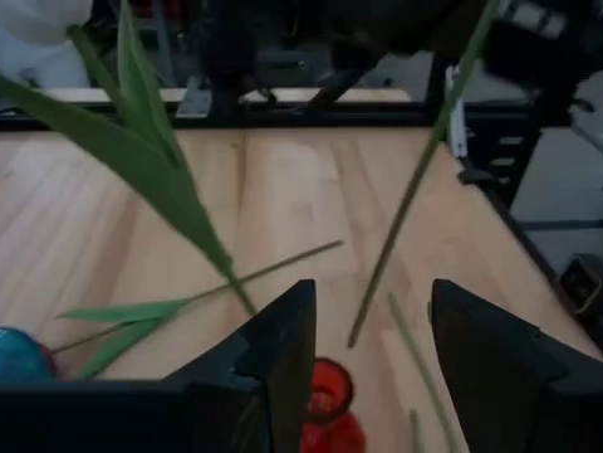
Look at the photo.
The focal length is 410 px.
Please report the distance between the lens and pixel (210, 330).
~37 cm
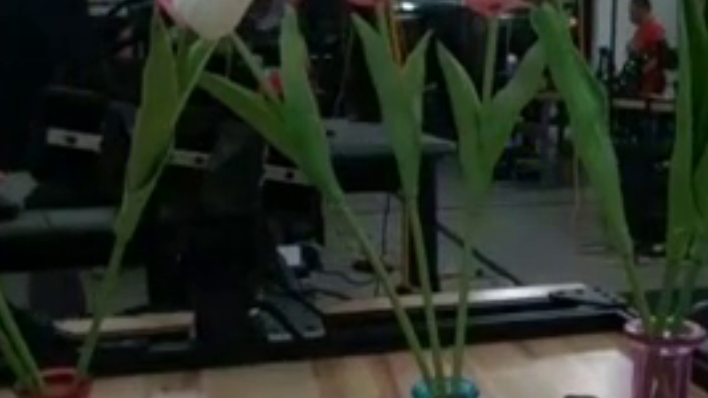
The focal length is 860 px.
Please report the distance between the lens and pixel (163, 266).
~76 cm
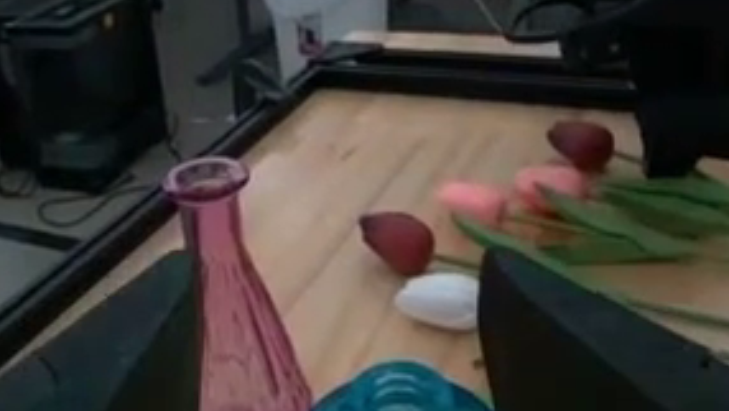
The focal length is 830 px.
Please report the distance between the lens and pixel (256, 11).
~341 cm
